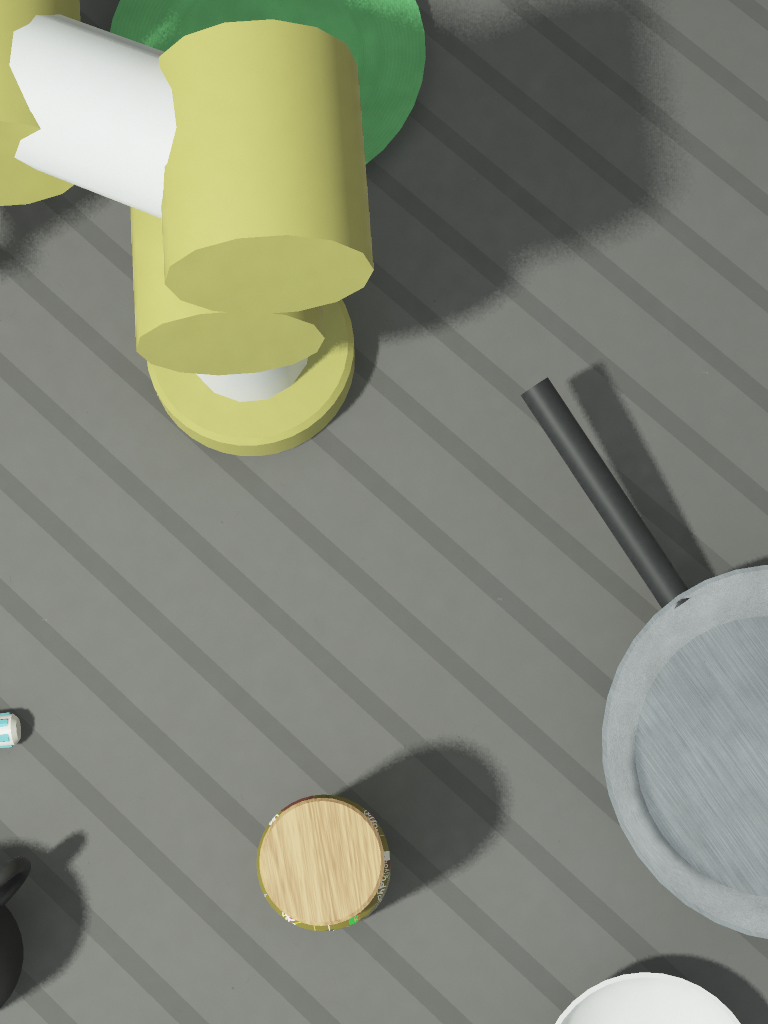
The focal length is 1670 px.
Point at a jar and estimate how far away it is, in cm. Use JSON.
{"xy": [323, 863], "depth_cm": 96.4}
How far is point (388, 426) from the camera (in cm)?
116.6
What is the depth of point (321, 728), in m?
1.117
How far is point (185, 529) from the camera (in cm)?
115.0
